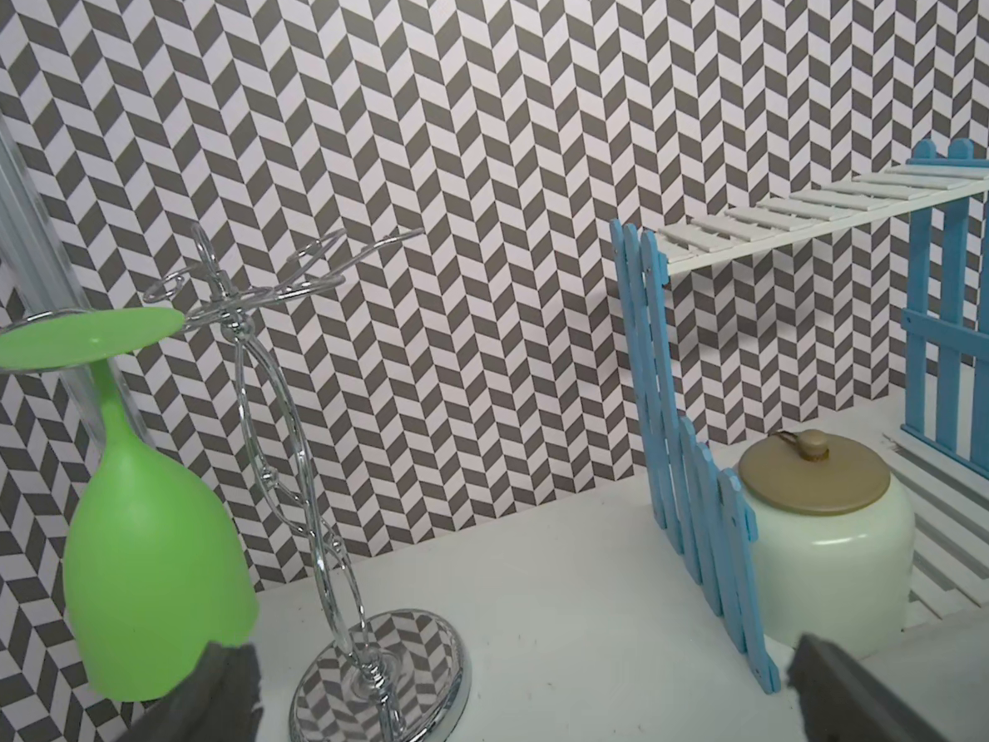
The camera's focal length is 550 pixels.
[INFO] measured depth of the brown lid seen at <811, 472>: 39.8 centimeters
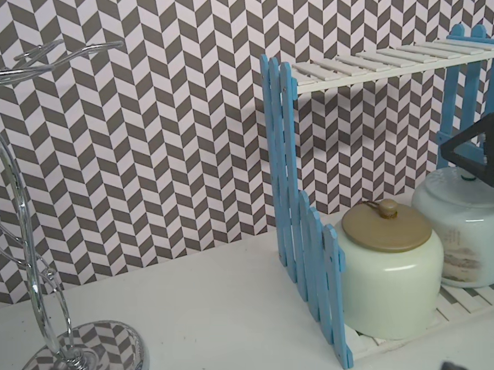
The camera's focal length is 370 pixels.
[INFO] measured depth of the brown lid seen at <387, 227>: 41.0 centimeters
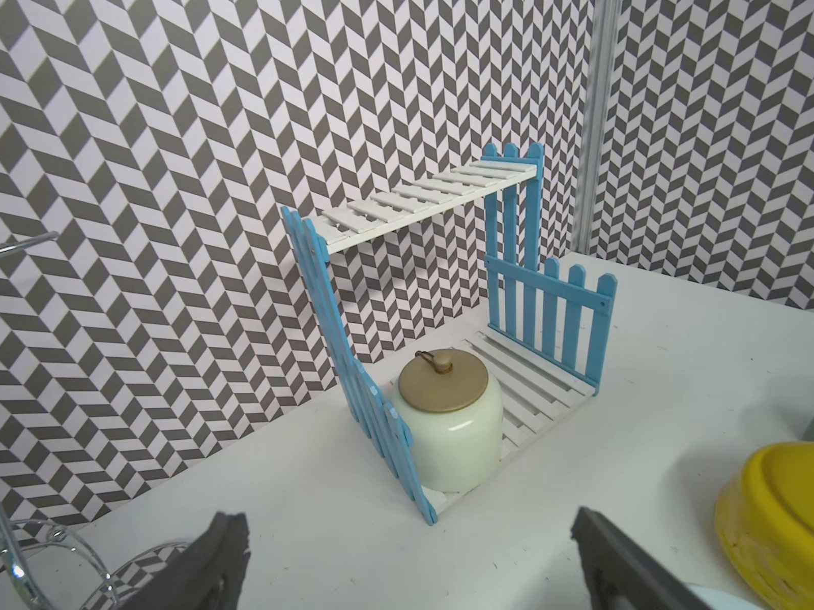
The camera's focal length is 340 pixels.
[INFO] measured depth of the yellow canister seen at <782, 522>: 25.2 centimeters
